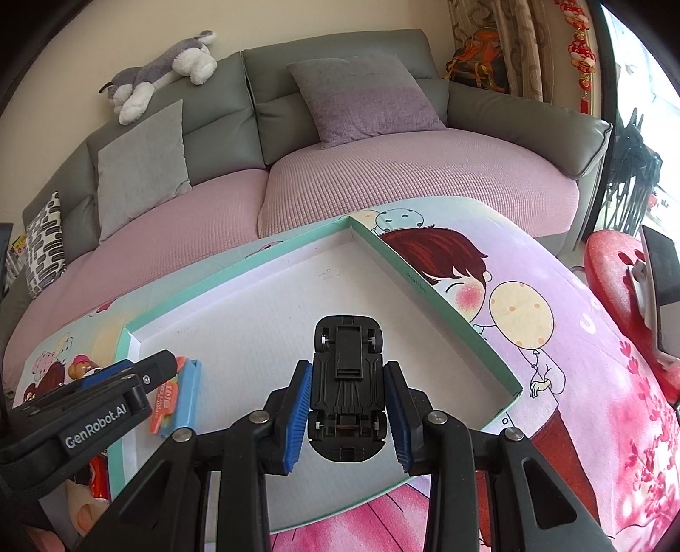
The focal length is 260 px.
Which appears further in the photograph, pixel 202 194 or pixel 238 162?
pixel 238 162

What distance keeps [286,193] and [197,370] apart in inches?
14.68

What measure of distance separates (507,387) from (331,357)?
0.344ft

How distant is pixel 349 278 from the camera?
241 mm

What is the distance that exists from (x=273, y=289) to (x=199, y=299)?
8.3 cm

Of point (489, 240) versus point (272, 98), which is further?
point (272, 98)

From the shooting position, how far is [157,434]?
138mm

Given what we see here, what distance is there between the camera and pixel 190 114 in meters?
0.626

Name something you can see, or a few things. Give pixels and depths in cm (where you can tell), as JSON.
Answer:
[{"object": "black toy car", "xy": [349, 382], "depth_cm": 11.0}, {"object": "red stool", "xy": [612, 263]}]

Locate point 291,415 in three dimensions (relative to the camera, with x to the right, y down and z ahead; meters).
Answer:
(-0.017, 0.037, 0.078)

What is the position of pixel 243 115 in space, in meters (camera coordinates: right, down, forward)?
(-0.355, -0.647, 0.696)

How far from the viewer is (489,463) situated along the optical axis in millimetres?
60

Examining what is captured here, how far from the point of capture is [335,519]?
4.35 inches

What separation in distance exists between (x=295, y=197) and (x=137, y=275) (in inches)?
12.96

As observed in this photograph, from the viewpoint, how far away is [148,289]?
12.07 inches

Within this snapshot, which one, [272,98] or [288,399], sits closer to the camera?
[288,399]

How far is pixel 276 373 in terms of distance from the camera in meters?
0.186

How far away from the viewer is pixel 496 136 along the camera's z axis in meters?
0.603
